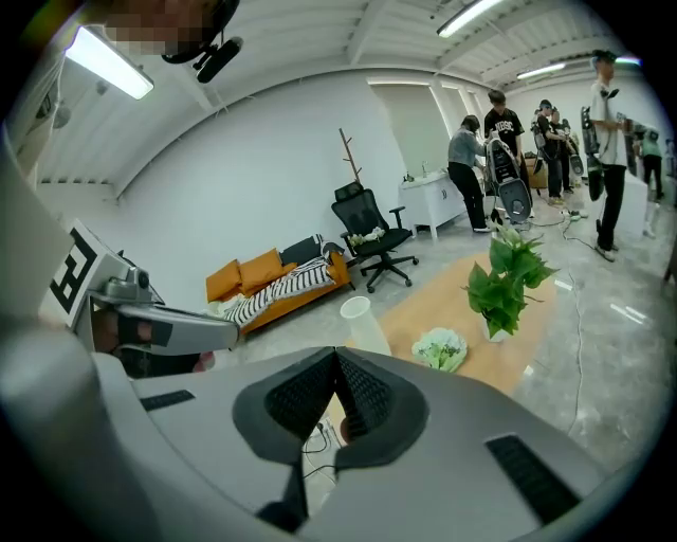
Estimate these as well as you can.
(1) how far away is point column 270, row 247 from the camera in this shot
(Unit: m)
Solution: approx. 1.956 metres
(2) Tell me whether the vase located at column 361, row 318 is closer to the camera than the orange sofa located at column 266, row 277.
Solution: yes
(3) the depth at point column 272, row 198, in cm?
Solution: approx. 179.4 centimetres
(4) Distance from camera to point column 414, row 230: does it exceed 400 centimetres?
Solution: no
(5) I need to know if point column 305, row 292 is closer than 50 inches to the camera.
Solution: no
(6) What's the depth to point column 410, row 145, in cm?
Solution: approx. 196.5 centimetres
